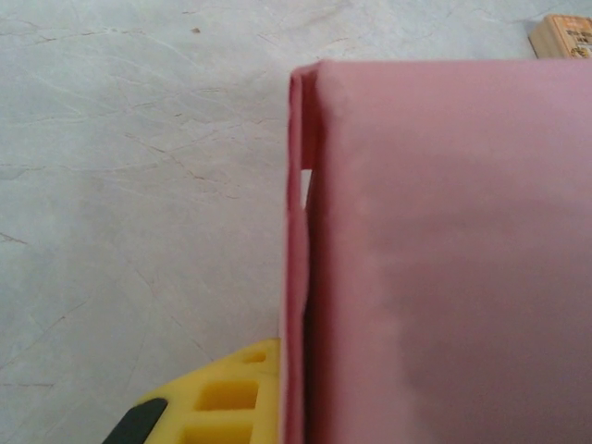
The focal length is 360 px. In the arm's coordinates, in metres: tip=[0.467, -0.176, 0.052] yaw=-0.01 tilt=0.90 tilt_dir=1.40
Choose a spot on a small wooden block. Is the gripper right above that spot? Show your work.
Small wooden block: at (561, 36)
Going straight down, the gripper lands at: (275, 366)
Gap right in the picture: about 0.146 m
Gap up in the picture: about 0.161 m
Picture right, in the arm's axes = (cos(yaw), sin(yaw)) = (cos(-0.01), sin(-0.01)) = (1.000, -0.010)
Picture up, in the arm's axes = (-sin(yaw), cos(yaw)) = (0.010, 1.000)
Move = gap right * picture right + gap up * picture up = 0.146 * (1.000, -0.010) + 0.161 * (0.010, 1.000) = (0.148, 0.160) m
Target = tip + move = (0.467, -0.176) + (0.148, 0.160) = (0.615, -0.016) m
Distance to move = sqrt(0.148^2 + 0.160^2) = 0.218 m
Lined up (within 0.02 m)? 0.218 >= 0.02, so no
